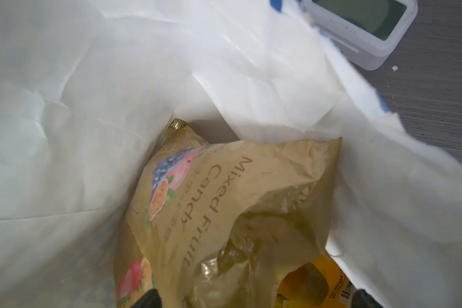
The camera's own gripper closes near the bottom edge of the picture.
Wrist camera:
**distance gripper fingertips→the small white digital clock @ (360, 16), in cm? Number only.**
33.3

